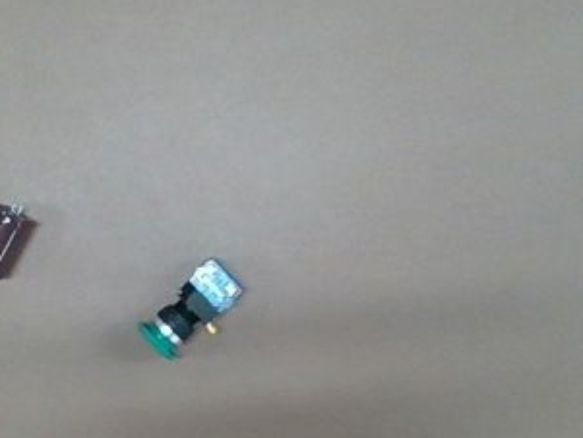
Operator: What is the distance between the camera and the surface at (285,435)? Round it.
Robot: Approximately 0.58 meters.
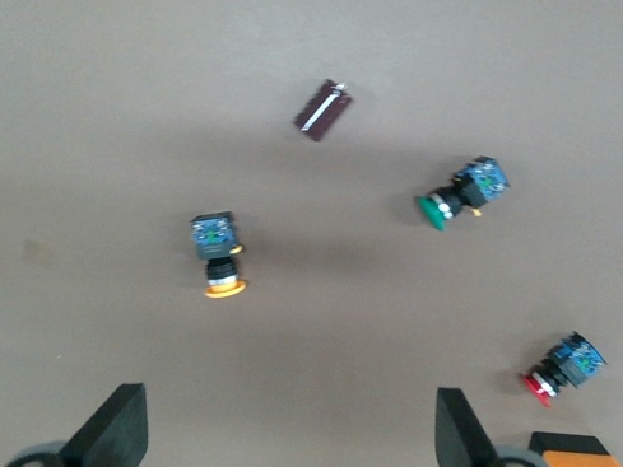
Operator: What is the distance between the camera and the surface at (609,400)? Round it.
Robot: Approximately 0.53 meters.
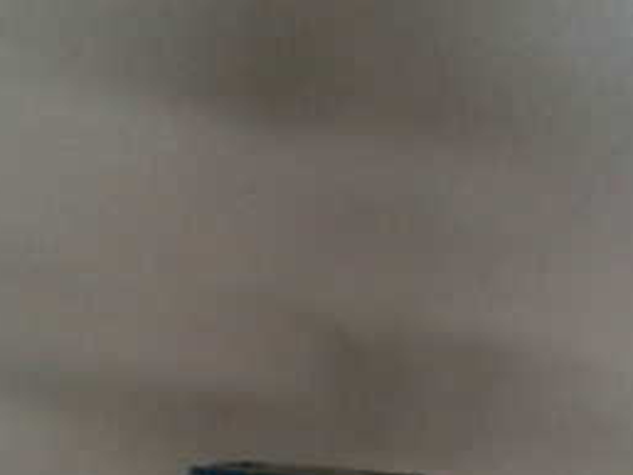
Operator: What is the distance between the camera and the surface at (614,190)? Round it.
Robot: Approximately 0.20 meters.
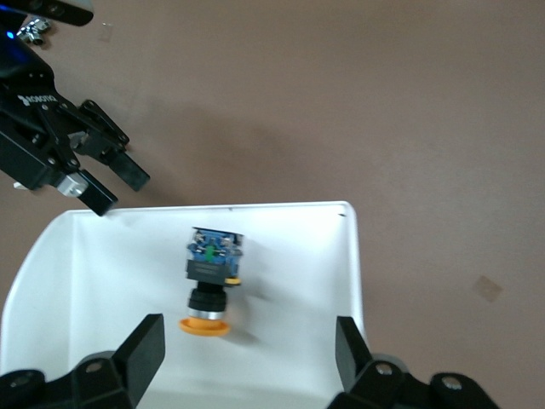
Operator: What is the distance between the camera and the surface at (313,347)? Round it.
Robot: Approximately 0.27 meters.
